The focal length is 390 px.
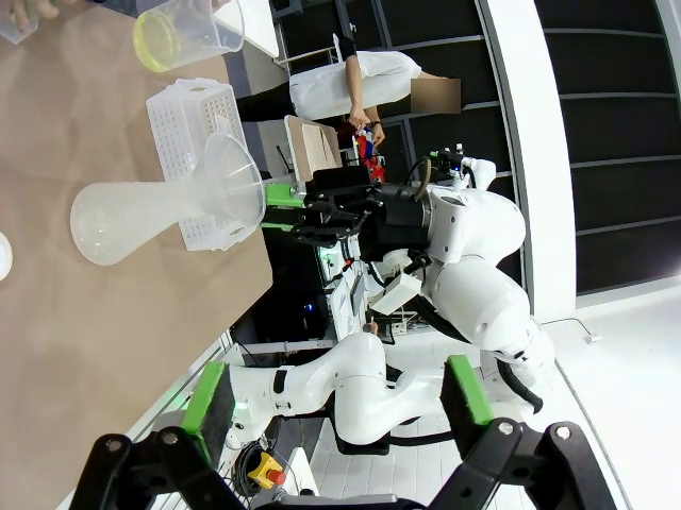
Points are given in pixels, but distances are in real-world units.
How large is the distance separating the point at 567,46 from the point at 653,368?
12.854ft

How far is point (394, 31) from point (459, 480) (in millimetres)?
5270

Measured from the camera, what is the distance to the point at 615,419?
2.51 m

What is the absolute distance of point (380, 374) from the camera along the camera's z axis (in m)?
0.77

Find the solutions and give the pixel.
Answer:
(161, 40)

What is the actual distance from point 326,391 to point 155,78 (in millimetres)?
712

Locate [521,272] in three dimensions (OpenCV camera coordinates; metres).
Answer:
(2.461, 0.136, 4.794)

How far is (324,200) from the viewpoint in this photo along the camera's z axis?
1.267 feet

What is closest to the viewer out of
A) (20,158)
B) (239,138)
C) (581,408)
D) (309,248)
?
(20,158)

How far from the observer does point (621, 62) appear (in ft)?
11.68

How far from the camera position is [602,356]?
3.40 metres

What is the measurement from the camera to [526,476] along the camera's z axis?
9.4cm

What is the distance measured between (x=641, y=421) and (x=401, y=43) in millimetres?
4974

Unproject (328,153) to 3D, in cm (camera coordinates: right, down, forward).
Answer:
(-7.0, -69.4, 238.7)

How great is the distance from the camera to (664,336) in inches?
129.60

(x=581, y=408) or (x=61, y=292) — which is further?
(x=581, y=408)

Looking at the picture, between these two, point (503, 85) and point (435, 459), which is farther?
point (503, 85)

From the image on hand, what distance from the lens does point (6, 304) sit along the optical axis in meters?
0.27
